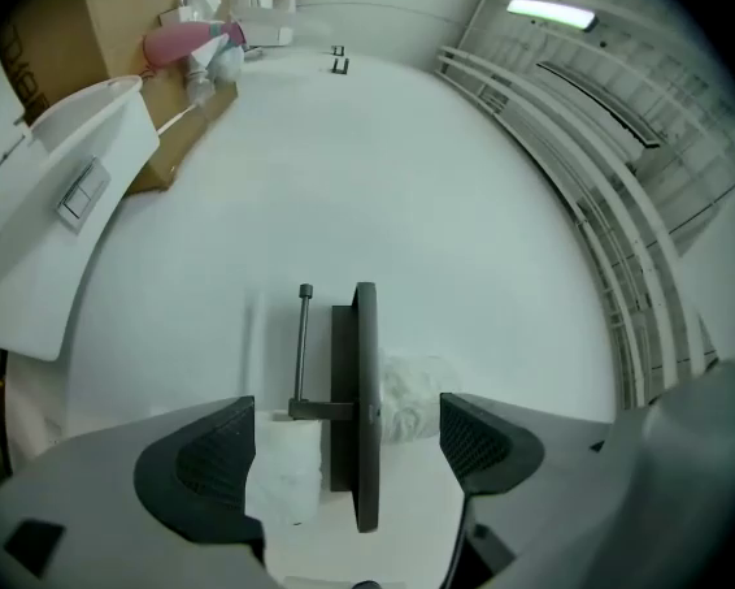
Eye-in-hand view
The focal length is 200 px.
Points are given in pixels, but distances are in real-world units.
Prompt: what is distance between the point at (375,263) and the point at (268,385)
Response: ~11.3 inches

Prompt: Is the point at (290,310) in front of the point at (375,263), as seen from the camera?
Response: yes

Prompt: How far off is the point at (377,343) from the point at (220,180)?
Response: ~19.6 inches

Prompt: How far away from the viewer does the point at (240,350) sit?
Response: ~10.2 inches

Prompt: What is the depth value of the point at (491,252)?
Response: ~20.4 inches

